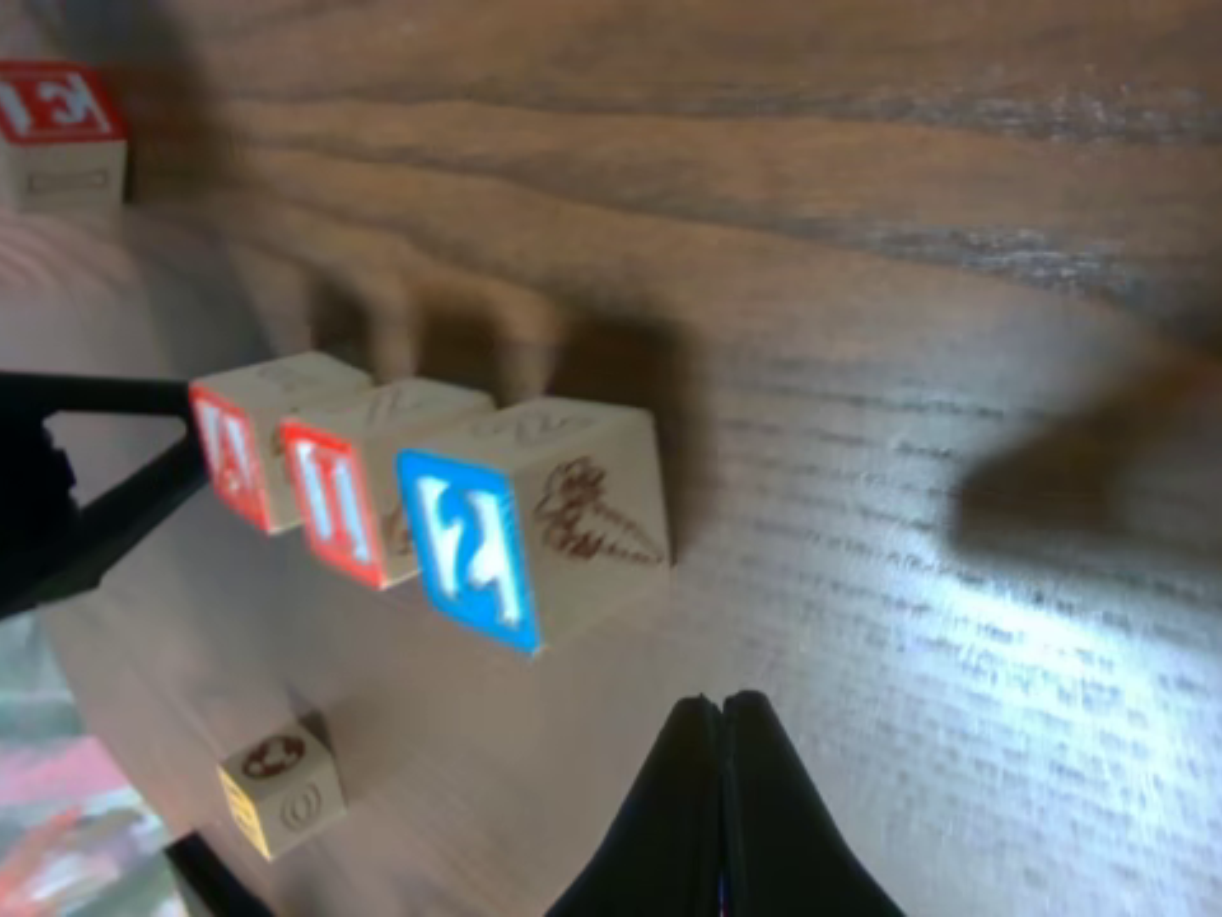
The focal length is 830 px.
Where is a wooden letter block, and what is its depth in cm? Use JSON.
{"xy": [278, 778], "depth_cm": 29.6}
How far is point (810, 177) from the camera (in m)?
0.10
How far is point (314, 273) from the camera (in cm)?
19.4
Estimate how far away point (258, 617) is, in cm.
31.1
